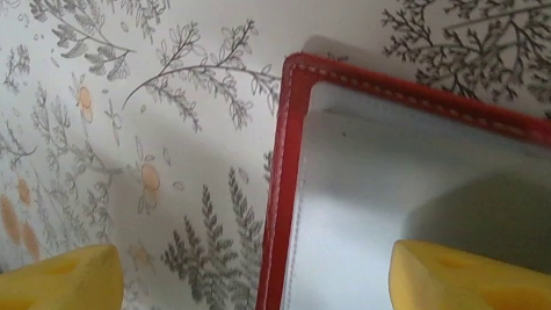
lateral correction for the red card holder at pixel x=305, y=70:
Right
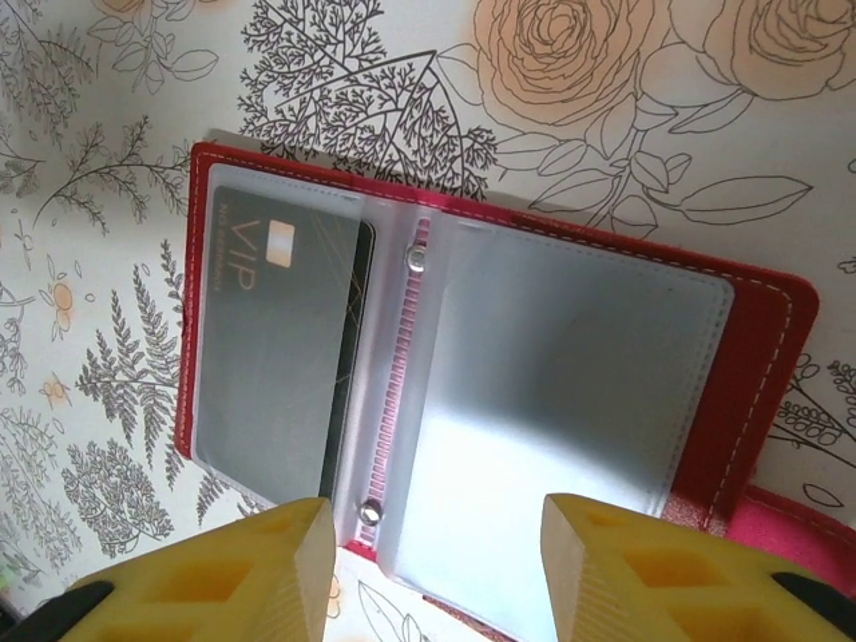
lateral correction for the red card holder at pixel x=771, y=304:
Right
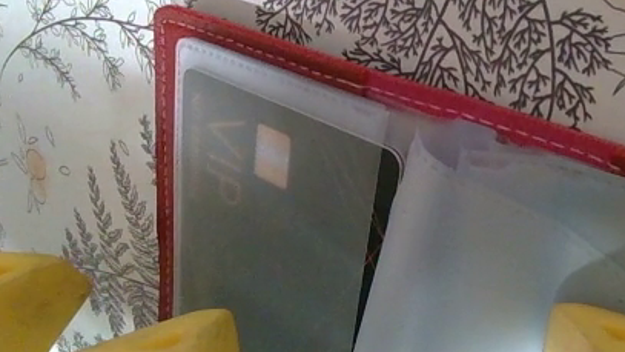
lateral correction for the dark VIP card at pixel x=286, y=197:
Left
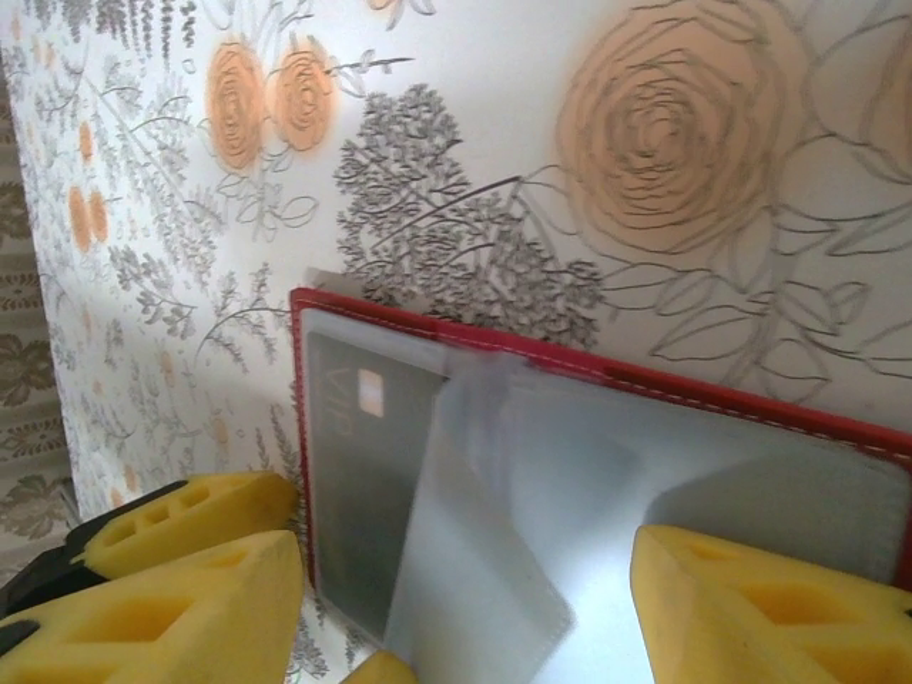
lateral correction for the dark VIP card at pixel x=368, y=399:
Left
